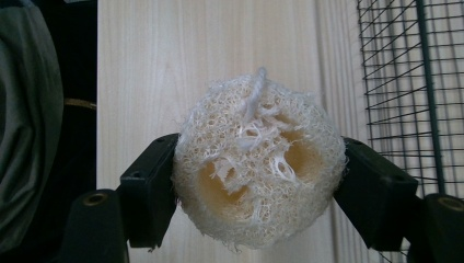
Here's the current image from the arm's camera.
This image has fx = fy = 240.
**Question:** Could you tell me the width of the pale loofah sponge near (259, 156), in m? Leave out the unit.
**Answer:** 0.049

